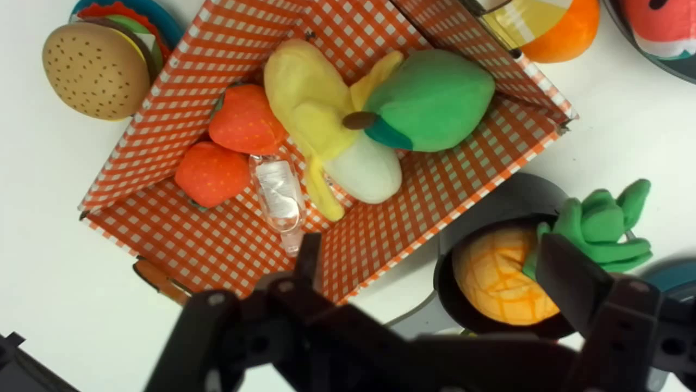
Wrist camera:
Operator: How far is the pear at (435, 100) from me, looking through this camera?
(A) 0.23 metres (B) 0.13 metres (C) 0.07 metres
Robot: (A) 0.23 metres
Operator: is the bottle at (280, 193) more distant from the lens than the pot at (510, 198)
(A) No (B) Yes
Robot: (B) Yes
Operator: dist pixel (620, 50) to the banana at (321, 124)?
(A) 0.09 metres (B) 0.21 metres (C) 0.14 metres
Robot: (B) 0.21 metres
Operator: How long would a straight line from the pot at (510, 198) to the box at (430, 190) be?
(A) 0.04 metres (B) 0.06 metres
Robot: (B) 0.06 metres
Operator: Is pixel (491, 172) in excess of 0.1 metres from the lens?
(A) No (B) Yes
Robot: (B) Yes
